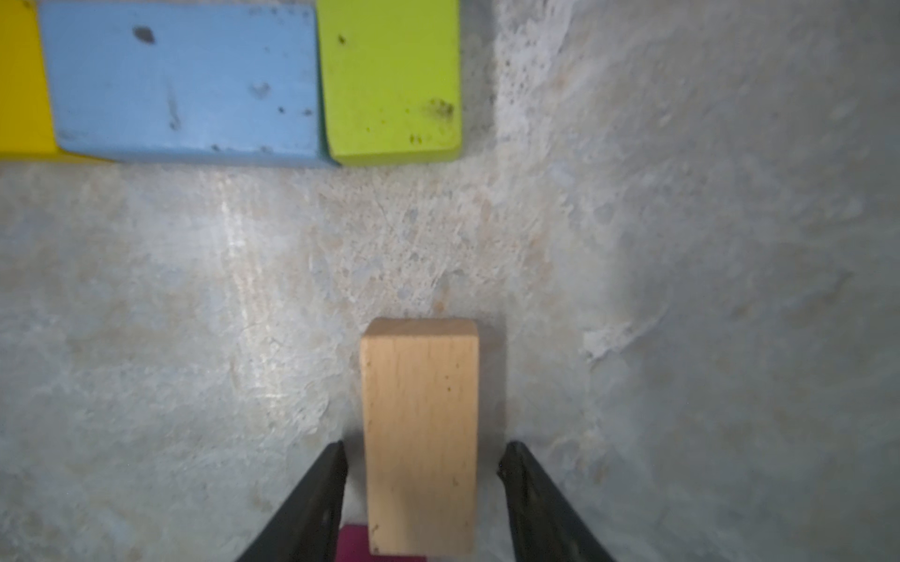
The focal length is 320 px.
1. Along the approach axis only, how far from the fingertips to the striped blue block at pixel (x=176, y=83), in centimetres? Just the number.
1.8
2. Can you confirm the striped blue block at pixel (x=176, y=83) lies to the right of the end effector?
no
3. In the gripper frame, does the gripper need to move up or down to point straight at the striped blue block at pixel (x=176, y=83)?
up
